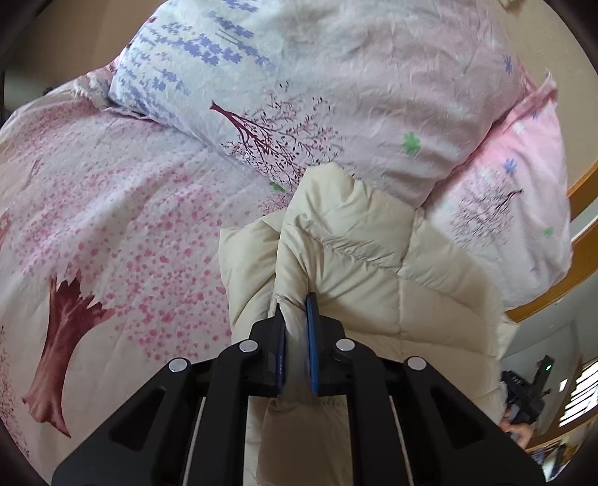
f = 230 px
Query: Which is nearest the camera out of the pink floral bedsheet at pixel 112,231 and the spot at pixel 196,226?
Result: The pink floral bedsheet at pixel 112,231 is in front.
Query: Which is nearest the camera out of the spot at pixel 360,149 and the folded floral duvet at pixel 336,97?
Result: The folded floral duvet at pixel 336,97 is in front.
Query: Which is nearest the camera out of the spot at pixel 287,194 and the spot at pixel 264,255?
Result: The spot at pixel 264,255 is in front.
